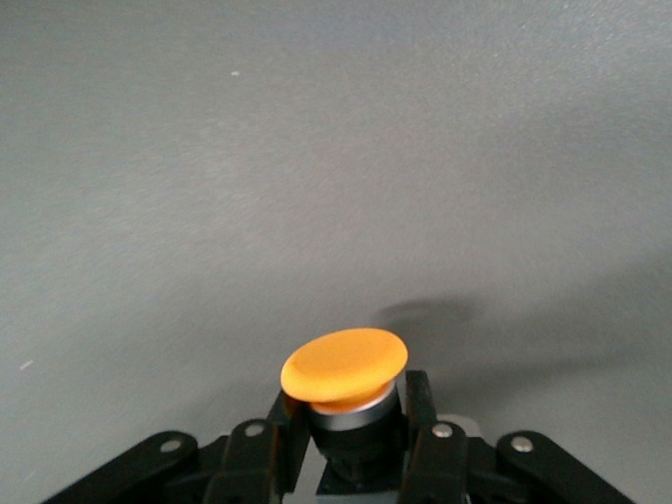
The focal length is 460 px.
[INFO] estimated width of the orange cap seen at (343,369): 0.038 m
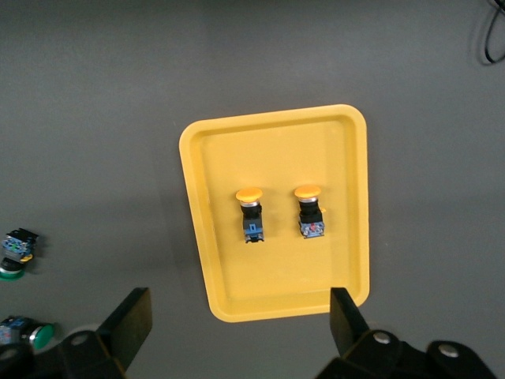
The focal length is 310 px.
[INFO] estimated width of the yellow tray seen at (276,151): 0.267 m
